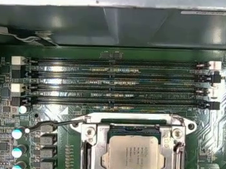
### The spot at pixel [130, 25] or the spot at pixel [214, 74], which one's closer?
spot at pixel [130, 25]

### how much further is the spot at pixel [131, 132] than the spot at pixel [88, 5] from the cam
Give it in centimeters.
14.7

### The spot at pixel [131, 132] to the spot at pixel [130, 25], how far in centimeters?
10.1

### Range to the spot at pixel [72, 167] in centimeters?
21.3

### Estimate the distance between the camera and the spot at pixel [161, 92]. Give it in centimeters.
20.7

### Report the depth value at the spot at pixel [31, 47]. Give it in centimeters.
21.1

